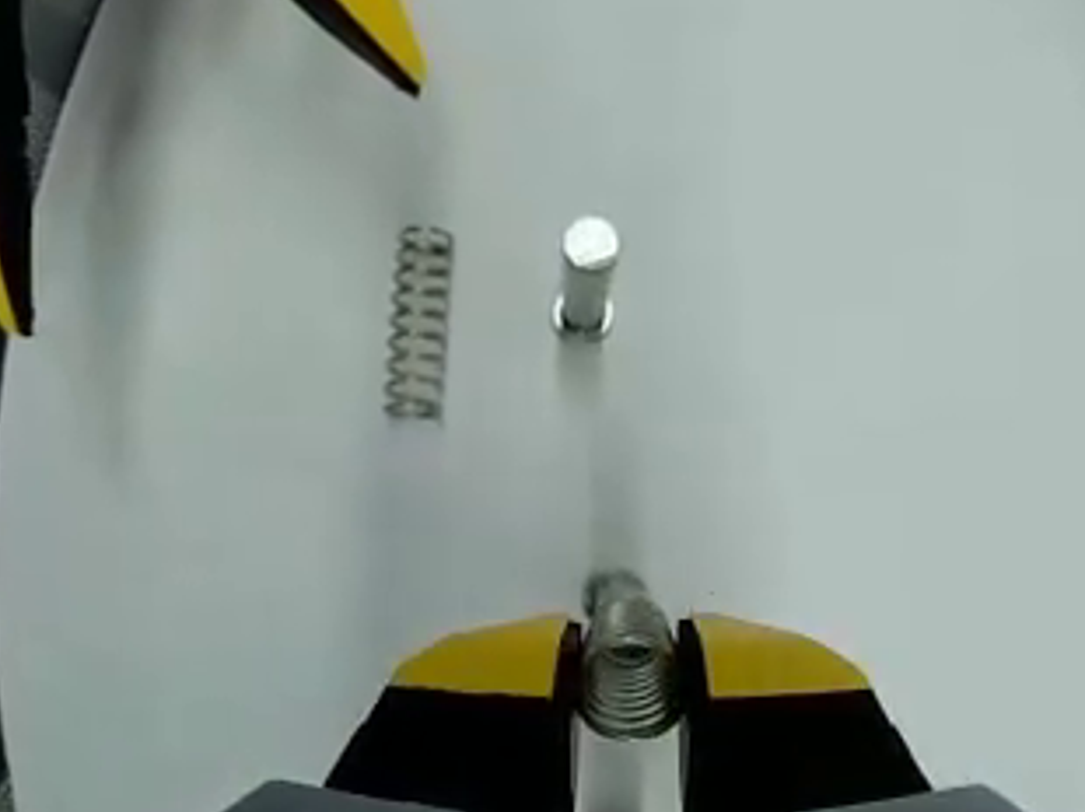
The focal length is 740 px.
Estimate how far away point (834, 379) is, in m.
0.206
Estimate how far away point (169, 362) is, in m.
0.197
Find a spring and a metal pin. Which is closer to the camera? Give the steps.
Spring: at (421, 250), depth ≈ 21.0 cm
Metal pin: at (593, 243), depth ≈ 15.2 cm
Comparison: 15.2 < 21.0
Answer: metal pin
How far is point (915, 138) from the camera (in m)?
0.232
